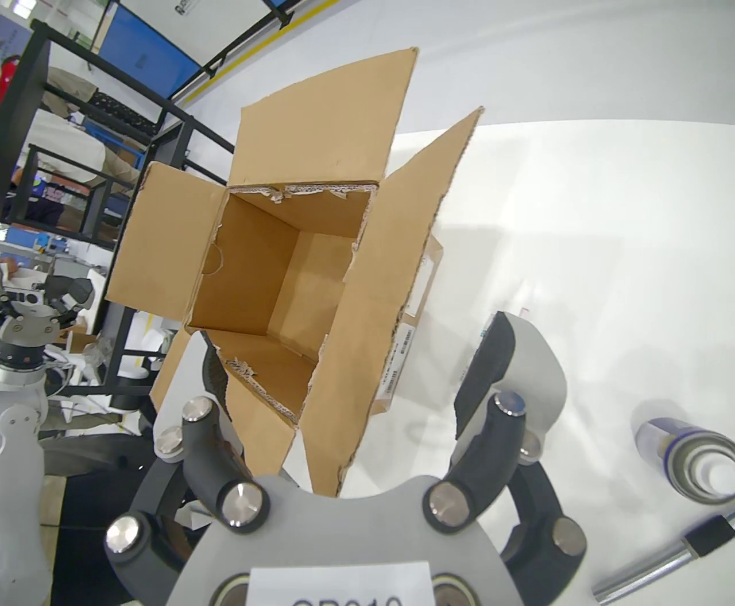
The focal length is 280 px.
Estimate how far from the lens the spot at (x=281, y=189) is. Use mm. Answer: approx. 347 millimetres
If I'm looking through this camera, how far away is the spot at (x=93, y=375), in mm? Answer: approx. 660 millimetres
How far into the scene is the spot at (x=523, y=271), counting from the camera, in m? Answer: approx. 0.31 metres
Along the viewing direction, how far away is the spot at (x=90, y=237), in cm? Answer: approx. 120 centimetres
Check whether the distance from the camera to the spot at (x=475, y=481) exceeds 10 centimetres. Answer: no
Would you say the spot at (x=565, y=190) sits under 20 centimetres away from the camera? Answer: no
